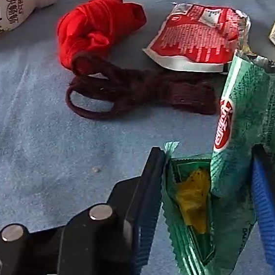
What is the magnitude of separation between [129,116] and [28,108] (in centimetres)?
7.2

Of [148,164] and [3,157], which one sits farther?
[3,157]

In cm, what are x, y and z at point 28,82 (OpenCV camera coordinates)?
(-8.4, -3.8, 21.8)

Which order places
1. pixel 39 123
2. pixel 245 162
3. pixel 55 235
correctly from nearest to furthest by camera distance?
pixel 55 235, pixel 245 162, pixel 39 123

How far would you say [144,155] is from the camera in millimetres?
182

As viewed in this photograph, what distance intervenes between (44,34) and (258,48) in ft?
0.645

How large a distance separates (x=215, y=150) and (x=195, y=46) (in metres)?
0.152

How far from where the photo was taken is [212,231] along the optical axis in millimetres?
110

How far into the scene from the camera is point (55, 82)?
0.217 m

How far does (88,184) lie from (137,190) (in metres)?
0.080

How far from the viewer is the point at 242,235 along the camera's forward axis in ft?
0.357

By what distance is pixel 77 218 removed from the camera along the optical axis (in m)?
0.085

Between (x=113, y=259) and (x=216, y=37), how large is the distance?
0.668 ft

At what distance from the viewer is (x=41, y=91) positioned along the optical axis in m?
0.212

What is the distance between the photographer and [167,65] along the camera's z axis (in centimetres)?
21.1

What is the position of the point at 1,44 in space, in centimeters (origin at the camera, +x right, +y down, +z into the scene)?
(-12.8, -7.7, 24.8)

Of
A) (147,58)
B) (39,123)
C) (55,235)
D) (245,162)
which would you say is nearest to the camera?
(55,235)

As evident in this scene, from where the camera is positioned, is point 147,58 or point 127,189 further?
point 147,58

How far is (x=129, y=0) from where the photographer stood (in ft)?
0.963

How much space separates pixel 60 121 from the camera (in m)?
0.196

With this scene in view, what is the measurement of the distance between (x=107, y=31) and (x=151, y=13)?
9.1cm

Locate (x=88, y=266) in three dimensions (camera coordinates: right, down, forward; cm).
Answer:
(-1.3, 3.1, 6.6)

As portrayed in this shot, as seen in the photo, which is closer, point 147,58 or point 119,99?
point 119,99
